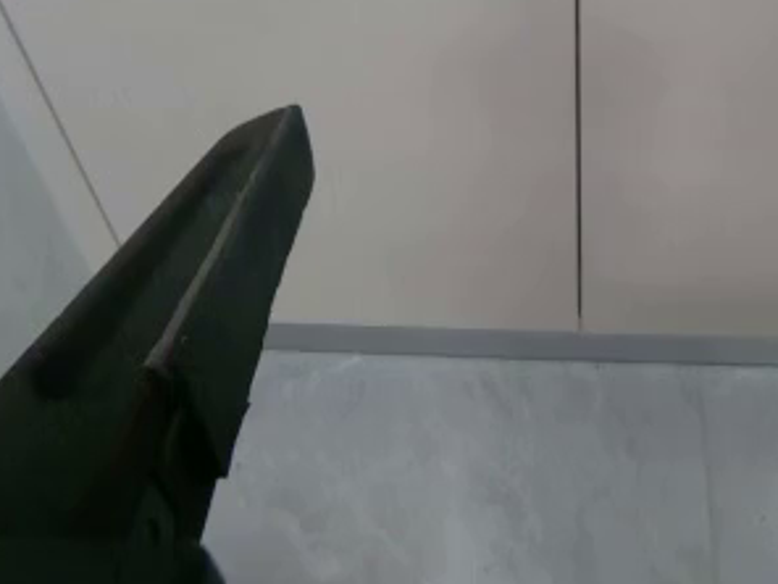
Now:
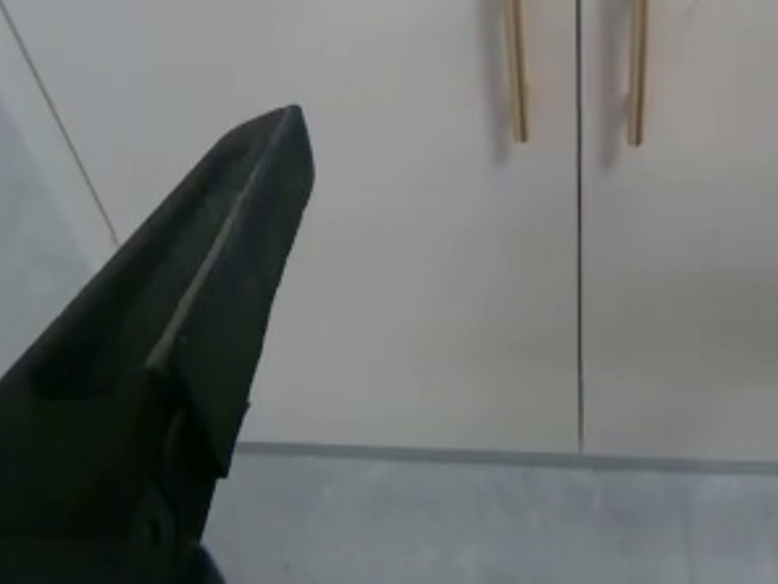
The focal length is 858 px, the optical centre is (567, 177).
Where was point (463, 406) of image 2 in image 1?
[441, 266]
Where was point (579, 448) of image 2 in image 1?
[578, 324]
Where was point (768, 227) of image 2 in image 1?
out of view
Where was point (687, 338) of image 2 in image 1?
[706, 165]
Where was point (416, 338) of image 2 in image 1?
[383, 169]
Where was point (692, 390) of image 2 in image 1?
[711, 241]
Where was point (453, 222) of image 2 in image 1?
out of view
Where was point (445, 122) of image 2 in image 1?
out of view
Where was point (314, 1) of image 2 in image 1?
out of view
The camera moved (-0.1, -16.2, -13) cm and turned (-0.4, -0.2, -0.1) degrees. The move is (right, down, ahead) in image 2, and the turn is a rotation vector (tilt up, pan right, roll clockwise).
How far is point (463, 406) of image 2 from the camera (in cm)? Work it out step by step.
In image 1: (441, 266)
Lens distortion: small
Without the rotation = (441, 266) rotated by (0.4, 0.2, 0.1) degrees = (444, 260)
Shift in y = 260 - 406 = -146 px
Pixels from centre = 260 - 177 = 83 px
Depth = (focal length * move down - pixels from centre * move ahead) / shift = (858 * (-16.2) - 83 * (-13)) / (-146) = (-13899.6 - (-1079)) / (-146) = -12820.6 / (-146) = 87.8 cm
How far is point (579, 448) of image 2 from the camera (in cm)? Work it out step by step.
In image 1: (578, 324)
Lens distortion: small
Without the rotation = (578, 324) rotated by (0.4, 0.2, 0.1) degrees = (581, 318)
Shift in y = 318 - 448 = -130 px
Pixels from centre = 318 - 177 = 141 px
Depth = (focal length * move down - pixels from centre * move ahead) / shift = (858 * (-16.2) - 141 * (-13)) / (-130) = (-13899.6 - (-1833)) / (-130) = -12066.6 / (-130) = 92.8 cm
